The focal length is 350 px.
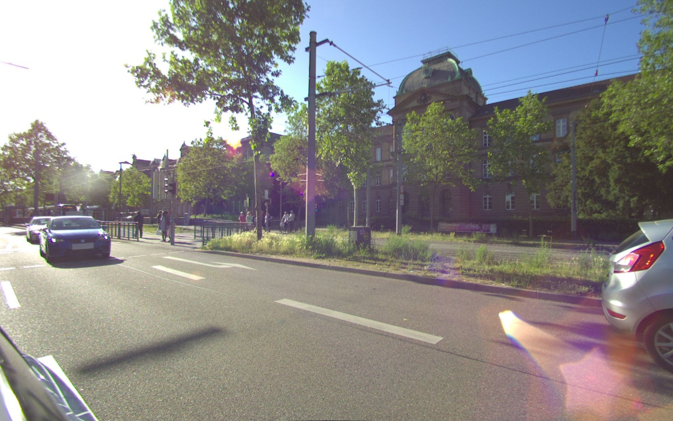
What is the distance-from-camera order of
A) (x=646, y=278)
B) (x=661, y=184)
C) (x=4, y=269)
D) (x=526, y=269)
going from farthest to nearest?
(x=661, y=184), (x=4, y=269), (x=526, y=269), (x=646, y=278)

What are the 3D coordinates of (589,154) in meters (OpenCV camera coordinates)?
(24.93, -5.15, 33.84)

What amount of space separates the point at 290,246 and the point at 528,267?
7477mm

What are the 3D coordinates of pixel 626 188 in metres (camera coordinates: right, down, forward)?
(24.50, -1.66, 29.04)

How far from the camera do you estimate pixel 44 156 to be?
4322 centimetres

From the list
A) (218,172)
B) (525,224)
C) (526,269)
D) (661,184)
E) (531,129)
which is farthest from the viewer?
(218,172)

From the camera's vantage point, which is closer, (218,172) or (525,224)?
(525,224)

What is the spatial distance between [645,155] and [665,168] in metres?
7.45

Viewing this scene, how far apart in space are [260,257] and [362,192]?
57040mm

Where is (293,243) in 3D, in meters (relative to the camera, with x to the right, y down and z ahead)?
(-1.31, 1.13, 12.01)

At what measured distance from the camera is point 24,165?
134 ft

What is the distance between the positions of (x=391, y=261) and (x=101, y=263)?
8.81 metres

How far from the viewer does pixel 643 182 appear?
105 feet

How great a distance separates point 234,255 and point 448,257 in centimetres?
676

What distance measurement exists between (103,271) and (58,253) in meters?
3.36

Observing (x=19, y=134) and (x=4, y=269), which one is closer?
(x=4, y=269)

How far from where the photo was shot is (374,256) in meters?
10.2

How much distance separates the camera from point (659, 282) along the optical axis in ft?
10.5

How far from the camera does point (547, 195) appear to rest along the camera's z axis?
41.6 m

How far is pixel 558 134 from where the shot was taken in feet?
159

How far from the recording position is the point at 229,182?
51030 millimetres

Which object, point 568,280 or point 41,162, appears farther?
point 41,162

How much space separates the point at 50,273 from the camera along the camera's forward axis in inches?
358
